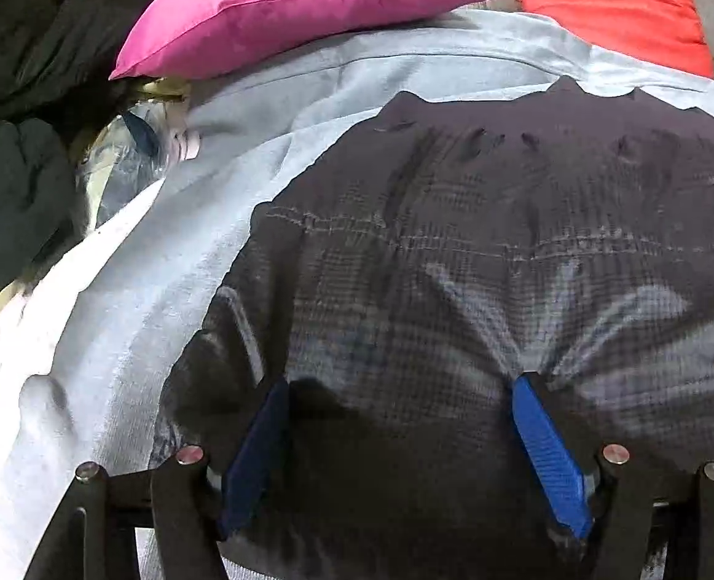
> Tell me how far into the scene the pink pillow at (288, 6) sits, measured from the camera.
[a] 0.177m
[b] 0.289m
b
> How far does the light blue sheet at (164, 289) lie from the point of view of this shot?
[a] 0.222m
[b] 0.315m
a
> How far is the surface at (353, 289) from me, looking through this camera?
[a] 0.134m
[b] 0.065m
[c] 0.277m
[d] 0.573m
a
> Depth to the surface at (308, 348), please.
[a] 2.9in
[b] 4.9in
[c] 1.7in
b
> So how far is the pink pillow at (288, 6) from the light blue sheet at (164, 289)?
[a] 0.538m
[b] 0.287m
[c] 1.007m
b
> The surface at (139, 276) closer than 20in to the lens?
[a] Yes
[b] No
a
